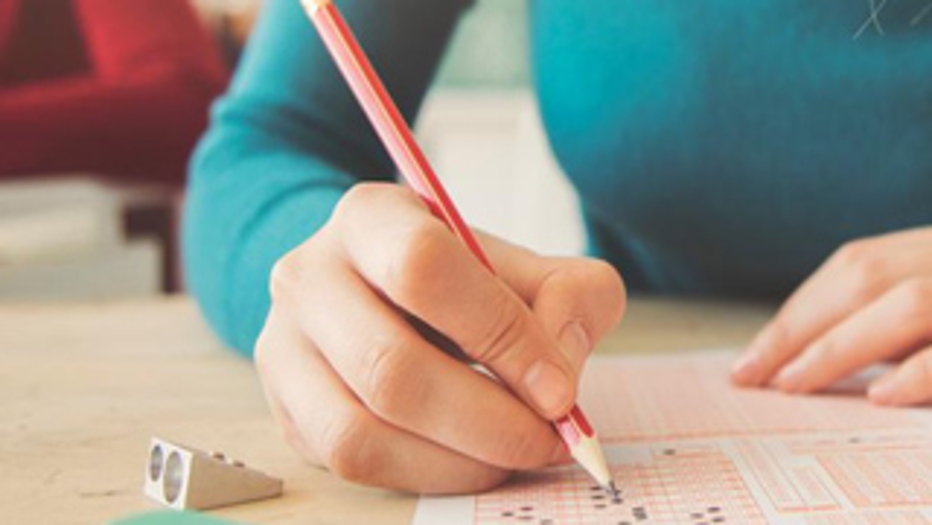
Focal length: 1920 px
Kindly provide the distance between the pencil sharpener located at (202, 479) and the surface at (385, 351). Answer: I'd say 51 millimeters.
How much distance separates the camera from the pencil sharpener? Answer: Roughly 433 millimeters.
How much distance separates the camera from the surface at (385, 351)? Answer: Close to 433 millimeters.
